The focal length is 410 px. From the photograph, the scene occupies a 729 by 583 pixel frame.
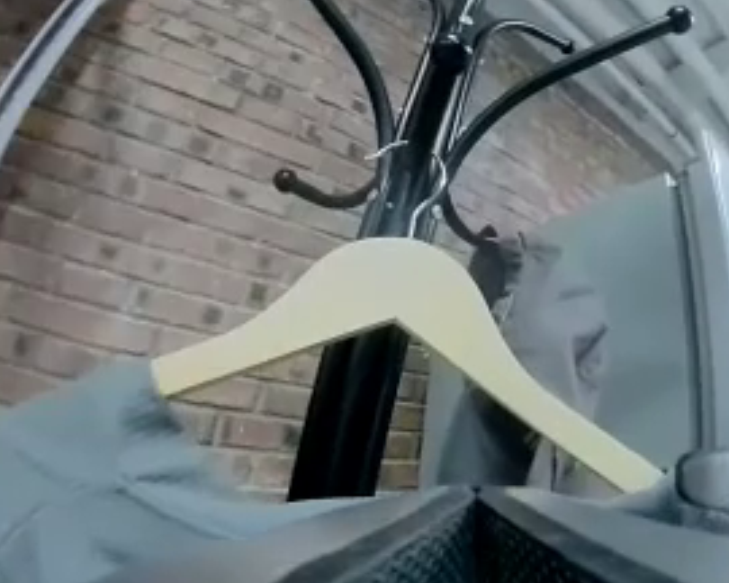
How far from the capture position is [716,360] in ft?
0.953

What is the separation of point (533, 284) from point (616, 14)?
140.9cm

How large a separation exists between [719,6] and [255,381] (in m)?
2.120

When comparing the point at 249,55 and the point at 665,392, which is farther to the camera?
the point at 249,55

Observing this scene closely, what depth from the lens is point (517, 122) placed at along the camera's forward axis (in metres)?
1.144

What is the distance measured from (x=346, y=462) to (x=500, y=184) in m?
0.986

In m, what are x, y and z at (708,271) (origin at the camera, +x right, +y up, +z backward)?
(0.342, 0.020, -0.315)

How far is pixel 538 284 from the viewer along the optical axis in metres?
0.298

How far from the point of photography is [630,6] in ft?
3.382

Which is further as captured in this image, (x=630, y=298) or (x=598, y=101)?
(x=598, y=101)

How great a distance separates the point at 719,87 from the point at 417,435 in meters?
1.683

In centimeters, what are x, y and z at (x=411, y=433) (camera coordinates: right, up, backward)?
(8.5, -27.9, -77.3)

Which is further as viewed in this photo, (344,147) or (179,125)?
(344,147)

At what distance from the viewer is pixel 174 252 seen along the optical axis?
0.698m

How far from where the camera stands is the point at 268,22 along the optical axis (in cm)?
85.8

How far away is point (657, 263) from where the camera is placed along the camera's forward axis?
382mm

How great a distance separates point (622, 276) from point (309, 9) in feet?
3.142

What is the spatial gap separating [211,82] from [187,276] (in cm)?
40.0

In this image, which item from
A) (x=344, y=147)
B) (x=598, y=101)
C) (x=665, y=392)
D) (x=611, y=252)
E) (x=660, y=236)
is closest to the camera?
(x=665, y=392)

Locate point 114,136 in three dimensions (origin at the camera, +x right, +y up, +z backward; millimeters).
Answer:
(-460, 272, -689)

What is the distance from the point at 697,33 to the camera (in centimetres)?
120.2

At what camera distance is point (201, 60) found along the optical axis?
77.9cm

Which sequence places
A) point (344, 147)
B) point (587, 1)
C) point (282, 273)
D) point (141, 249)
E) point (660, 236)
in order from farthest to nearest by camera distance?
point (587, 1) → point (344, 147) → point (282, 273) → point (141, 249) → point (660, 236)
